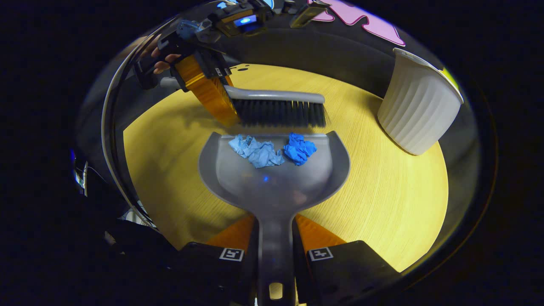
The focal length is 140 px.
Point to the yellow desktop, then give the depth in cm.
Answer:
[382,204], 14.1 cm

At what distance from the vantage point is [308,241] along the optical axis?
0.267ft

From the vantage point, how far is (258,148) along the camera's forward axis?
0.646 feet

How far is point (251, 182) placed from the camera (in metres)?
0.173

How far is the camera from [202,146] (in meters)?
0.229

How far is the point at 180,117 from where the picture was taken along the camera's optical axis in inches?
11.83

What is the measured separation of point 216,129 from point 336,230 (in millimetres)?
285

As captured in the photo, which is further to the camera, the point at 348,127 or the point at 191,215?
the point at 348,127

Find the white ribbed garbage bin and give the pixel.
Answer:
[418,108]

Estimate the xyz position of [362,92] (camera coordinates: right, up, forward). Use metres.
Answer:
(0.324, 0.265, 0.360)

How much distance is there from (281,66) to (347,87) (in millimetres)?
331

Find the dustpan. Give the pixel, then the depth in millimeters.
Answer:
(273,179), 174 millimeters

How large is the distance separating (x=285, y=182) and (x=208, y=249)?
12.7cm

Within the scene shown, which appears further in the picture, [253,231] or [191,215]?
[191,215]

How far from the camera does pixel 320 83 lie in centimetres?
38.1

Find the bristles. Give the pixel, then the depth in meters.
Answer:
(279, 114), 0.174 meters

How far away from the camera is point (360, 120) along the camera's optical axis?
25.5 centimetres

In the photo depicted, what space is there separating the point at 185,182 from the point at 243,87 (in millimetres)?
351

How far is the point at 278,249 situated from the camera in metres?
0.098

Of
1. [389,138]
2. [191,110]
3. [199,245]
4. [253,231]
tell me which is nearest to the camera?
[199,245]

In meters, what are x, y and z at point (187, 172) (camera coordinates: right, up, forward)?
(-0.144, -0.031, 0.195)
